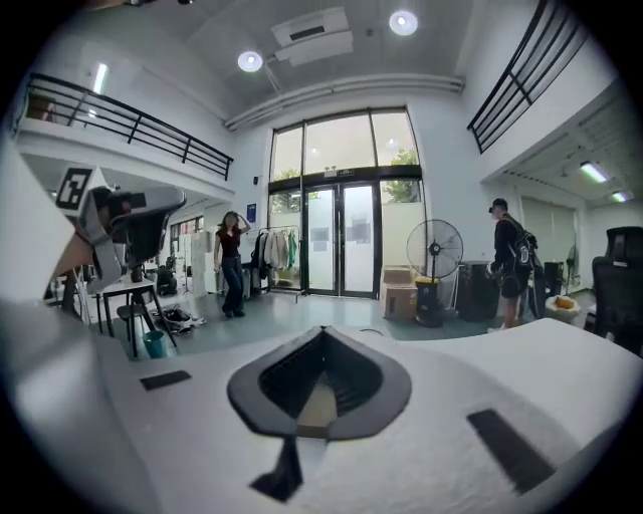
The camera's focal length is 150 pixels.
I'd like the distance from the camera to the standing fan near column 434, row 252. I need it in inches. 72.7 inches
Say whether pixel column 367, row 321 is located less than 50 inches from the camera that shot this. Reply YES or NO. NO
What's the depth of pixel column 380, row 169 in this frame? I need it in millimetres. 2959 millimetres
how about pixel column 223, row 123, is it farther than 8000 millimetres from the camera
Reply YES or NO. NO
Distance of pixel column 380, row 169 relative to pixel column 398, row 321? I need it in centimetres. 302.6 centimetres
